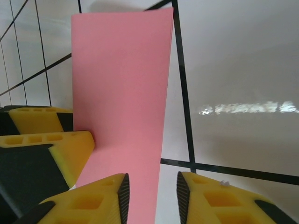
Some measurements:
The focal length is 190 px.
hey which is further back, point column 130, row 188 or point column 255, row 214 point column 130, row 188
Identify the one closer to the camera: point column 197, row 187 or the paper located at column 122, row 79. point column 197, row 187
Quick one: point column 70, row 101 or point column 119, row 146, which is farther out from the camera? point column 70, row 101
what is distance of point column 83, row 72 to the camera
[centimetres] roughly 15.1 centimeters
What depth does the camera see point column 28, row 200 at? [centimetres] roughly 11.5 centimeters
What's the as-the-crow-flies distance from point column 119, row 146 to the paper located at column 122, row 79? [centimetres] roughly 5.2 centimeters
